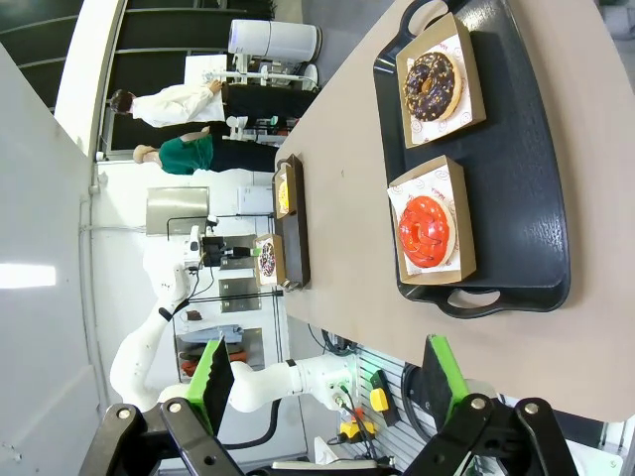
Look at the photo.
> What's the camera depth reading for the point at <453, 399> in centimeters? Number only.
9.5
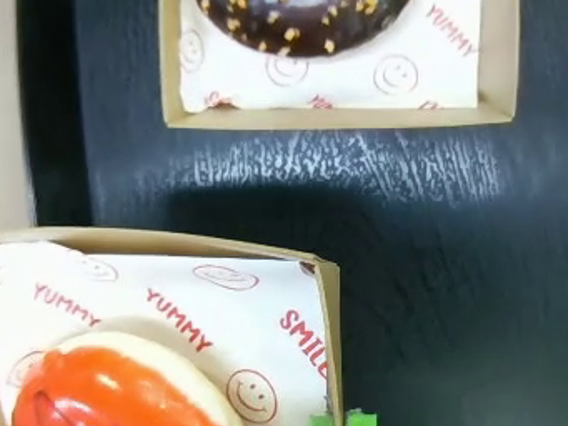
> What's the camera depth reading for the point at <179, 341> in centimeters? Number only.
14.8
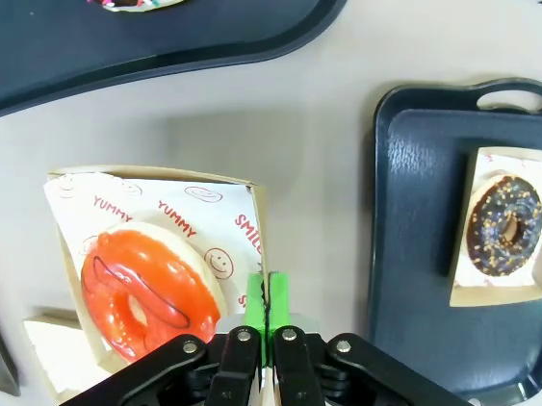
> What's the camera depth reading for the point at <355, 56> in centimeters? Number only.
25.4
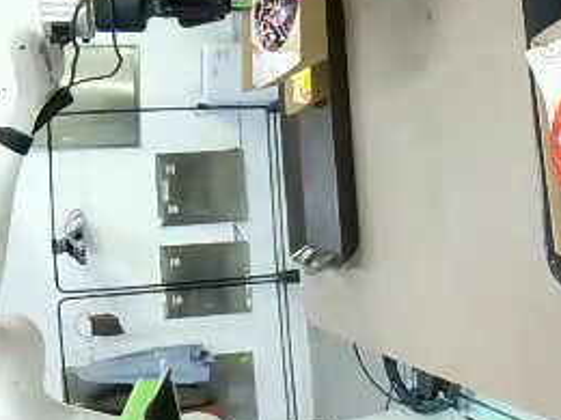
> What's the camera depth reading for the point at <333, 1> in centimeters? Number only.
100.1
